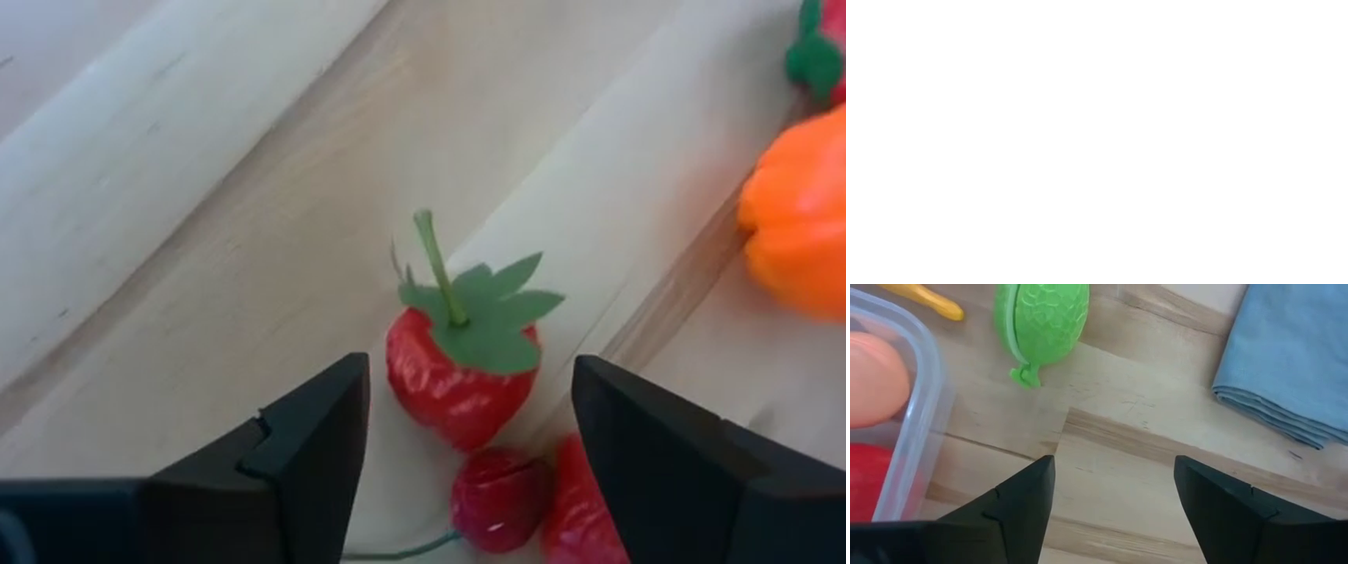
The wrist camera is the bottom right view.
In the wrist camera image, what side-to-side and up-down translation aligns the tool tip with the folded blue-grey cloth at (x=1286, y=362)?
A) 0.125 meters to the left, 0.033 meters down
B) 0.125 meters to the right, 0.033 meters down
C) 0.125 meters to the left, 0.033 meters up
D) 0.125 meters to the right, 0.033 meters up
D
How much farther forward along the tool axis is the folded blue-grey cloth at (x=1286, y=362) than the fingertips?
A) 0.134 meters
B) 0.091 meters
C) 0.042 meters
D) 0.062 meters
B
